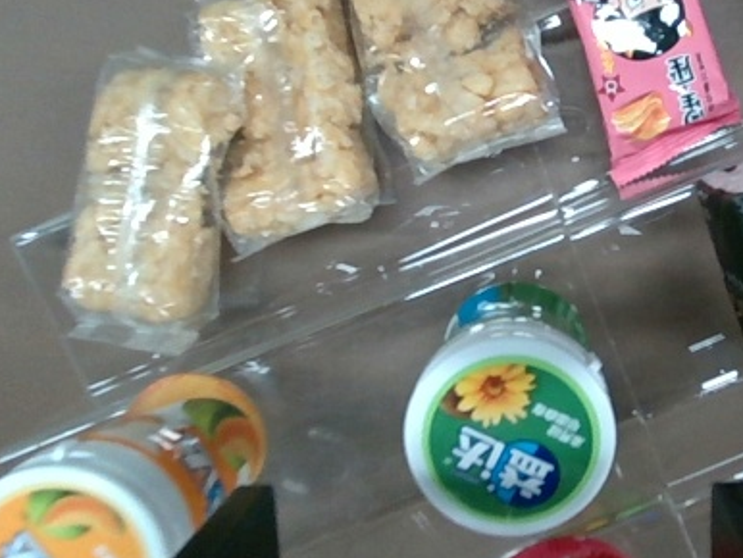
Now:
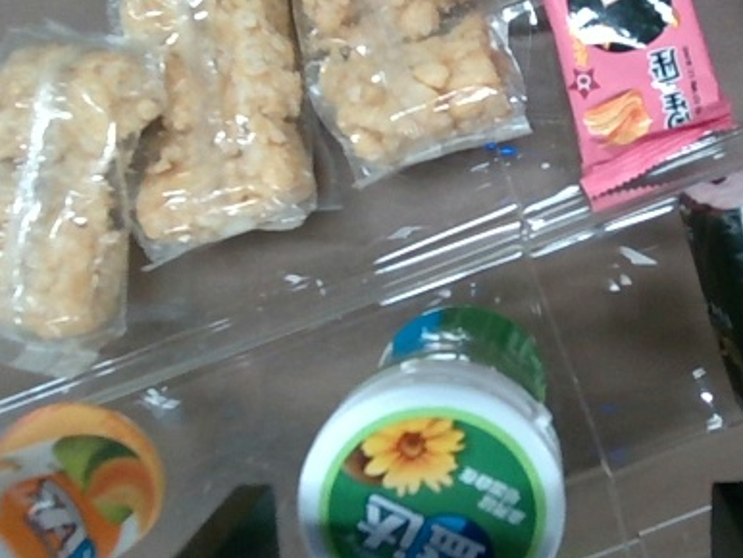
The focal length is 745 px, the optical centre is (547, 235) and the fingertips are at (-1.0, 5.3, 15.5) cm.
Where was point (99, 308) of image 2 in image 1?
[197, 295]
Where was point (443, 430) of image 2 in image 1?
[518, 373]
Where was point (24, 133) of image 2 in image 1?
[129, 146]
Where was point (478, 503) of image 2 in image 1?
[547, 431]
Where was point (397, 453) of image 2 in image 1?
[482, 392]
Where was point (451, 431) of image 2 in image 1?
[525, 374]
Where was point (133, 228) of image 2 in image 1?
[223, 225]
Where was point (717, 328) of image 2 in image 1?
[732, 292]
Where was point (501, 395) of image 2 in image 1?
[561, 346]
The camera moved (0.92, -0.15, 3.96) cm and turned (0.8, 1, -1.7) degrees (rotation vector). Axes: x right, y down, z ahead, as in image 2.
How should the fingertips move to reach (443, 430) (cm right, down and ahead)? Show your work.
In image 1: (518, 373)
Lens distortion: small
Corrected for the turn = (518, 373) rotated by (-0.8, -1, 1.7) degrees = (501, 383)
Shift in x = 501 - 443 = 58 px
Pixels from centre = 501 - 547 = -46 px
Depth = (focal length × move right - pixels from centre × move ahead) / shift = (745 × 0.92 - (-46) × 3.96) / 58 = (685.4 - (-182.16)) / 58 = 867.56 / 58 = 15.0 cm
Right of the camera = (x - centre x) × depth / focal length = (443 - 547) × 15.0 / 745 = -2.1 cm
Down from the camera = (y - centre y) × depth / focal length = (430 - 235) × 15.0 / 745 = 3.9 cm
From the fingertips = (right, down, depth) - fingertips = (-2.1, 3.9, 15.0) - (-1.0, 5.3, 15.5) = (-1.1, -1.4, -0.5) cm
Between the fingers? maybe
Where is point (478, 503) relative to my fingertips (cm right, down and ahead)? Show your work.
In image 1: (547, 431)
Lens distortion: small
Corrected for the turn = (547, 431) rotated by (-0.8, -1, 1.7) degrees = (528, 442)
Shift in y = 442 - 503 = -61 px
Pixels from centre = 442 - 235 = 207 px
Depth = (focal length × move down - pixels from centre × move ahead) / shift = (745 × (-0.15) - 207 × 3.96) / (-61) = (-111.75 - 819.72) / (-61) = -931.47 / (-61) = 15.3 cm
Right of the camera = (x - centre x) × depth / focal length = (478 - 547) × 15.3 / 745 = -1.4 cm
Down from the camera = (y - centre y) × depth / focal length = (503 - 235) × 15.3 / 745 = 5.5 cm
From the fingertips = (right, down, depth) - fingertips = (-1.4, 5.5, 15.3) - (-1.0, 5.3, 15.5) = (-0.4, 0.2, -0.2) cm
Between the fingers? yes
